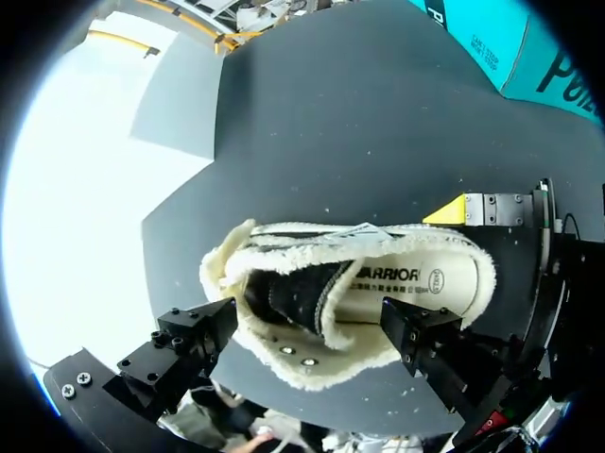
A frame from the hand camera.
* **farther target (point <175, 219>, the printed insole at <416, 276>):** point <175, 219>
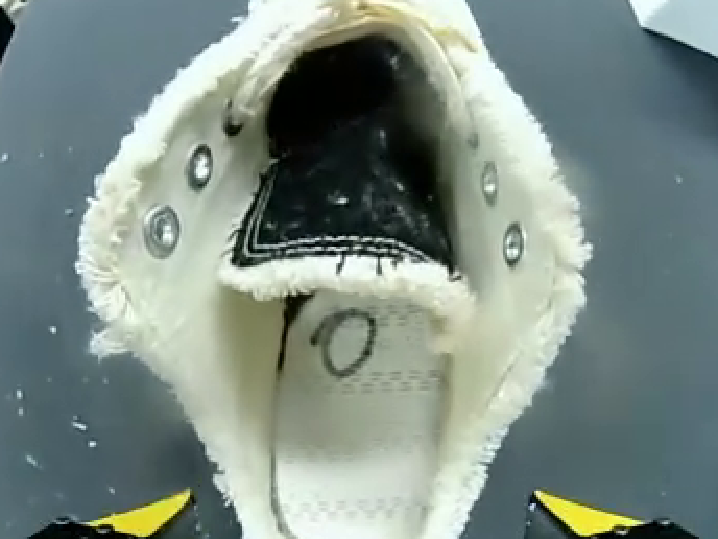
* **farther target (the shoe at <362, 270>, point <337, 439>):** point <337, 439>
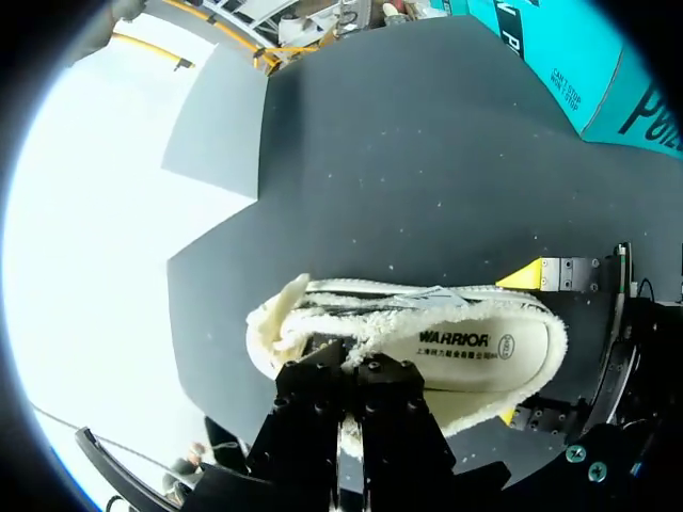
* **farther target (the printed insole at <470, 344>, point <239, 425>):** point <239, 425>
